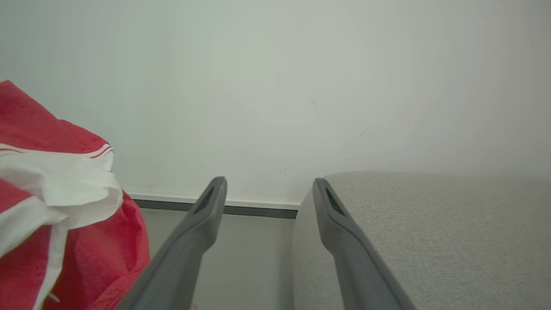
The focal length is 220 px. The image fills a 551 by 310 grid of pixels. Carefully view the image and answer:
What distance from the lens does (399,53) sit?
59.0 centimetres

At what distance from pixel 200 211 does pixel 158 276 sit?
0.030 metres

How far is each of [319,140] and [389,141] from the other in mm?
216

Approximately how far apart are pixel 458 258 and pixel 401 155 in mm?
515

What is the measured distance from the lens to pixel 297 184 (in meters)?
0.767

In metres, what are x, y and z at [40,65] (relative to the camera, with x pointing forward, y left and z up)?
(0.626, 0.704, 0.271)

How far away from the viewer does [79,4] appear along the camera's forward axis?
0.564m

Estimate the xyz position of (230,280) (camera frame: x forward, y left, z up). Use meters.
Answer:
(0.583, 0.125, -0.349)

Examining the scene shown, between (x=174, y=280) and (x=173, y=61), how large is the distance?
679 millimetres

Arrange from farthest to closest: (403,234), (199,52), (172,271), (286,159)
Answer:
(286,159) → (199,52) → (403,234) → (172,271)

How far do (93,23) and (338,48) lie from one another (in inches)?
25.89

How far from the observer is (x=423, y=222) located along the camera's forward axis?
0.304m

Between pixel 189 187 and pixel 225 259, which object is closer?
pixel 225 259

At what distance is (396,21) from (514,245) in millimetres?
540

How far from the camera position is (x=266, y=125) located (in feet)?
2.243

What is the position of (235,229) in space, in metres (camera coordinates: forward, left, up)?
(0.762, 0.143, -0.264)

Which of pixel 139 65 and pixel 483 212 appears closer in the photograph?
pixel 483 212

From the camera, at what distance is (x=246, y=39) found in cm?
59.0

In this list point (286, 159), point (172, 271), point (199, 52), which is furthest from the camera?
point (286, 159)

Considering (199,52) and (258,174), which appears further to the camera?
(258,174)

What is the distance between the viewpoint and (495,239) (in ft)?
0.868

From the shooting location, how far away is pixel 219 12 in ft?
1.865

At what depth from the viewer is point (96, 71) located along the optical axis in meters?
0.632
